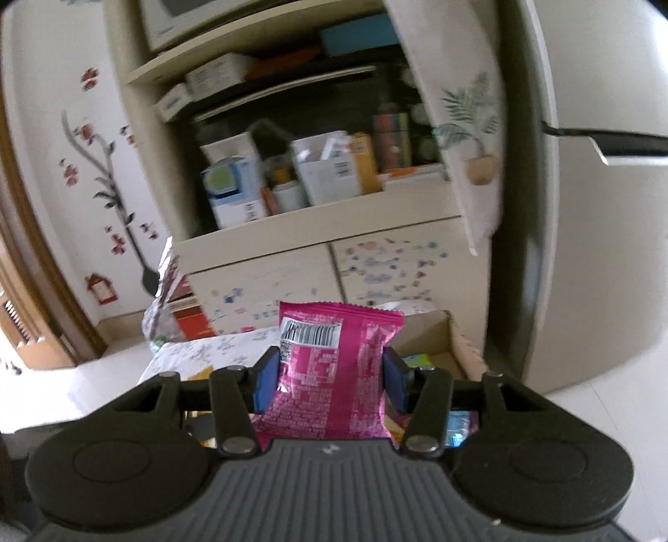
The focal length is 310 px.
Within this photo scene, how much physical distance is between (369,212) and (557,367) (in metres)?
0.495

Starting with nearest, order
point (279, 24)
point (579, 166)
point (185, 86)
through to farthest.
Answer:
1. point (579, 166)
2. point (279, 24)
3. point (185, 86)

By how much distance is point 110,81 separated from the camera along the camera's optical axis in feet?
2.289

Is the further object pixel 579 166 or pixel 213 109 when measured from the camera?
pixel 213 109

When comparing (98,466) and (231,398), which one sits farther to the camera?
(231,398)

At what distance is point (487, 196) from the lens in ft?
1.375

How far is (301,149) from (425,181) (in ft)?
0.624

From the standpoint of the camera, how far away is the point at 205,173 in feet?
1.460

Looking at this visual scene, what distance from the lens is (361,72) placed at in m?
0.409

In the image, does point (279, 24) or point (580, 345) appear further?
point (580, 345)

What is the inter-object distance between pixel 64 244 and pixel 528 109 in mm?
1616

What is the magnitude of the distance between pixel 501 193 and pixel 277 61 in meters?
0.440

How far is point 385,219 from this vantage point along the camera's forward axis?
461mm

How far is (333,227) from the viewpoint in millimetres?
469

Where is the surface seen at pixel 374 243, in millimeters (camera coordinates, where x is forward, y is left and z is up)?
(479, -68, 59)

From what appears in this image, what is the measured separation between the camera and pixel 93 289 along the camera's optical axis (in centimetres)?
112.1

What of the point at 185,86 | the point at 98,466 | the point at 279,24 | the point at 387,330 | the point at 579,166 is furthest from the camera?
the point at 185,86

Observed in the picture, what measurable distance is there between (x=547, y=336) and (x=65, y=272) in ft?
5.538

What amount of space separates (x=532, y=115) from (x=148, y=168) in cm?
61.3

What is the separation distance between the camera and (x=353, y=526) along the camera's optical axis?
3.6 cm

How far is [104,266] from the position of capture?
1.063 m

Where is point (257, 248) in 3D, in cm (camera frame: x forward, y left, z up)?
(48.8, 11.6, 5.3)

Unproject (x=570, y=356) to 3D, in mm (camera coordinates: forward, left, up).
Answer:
(477, -483, -152)
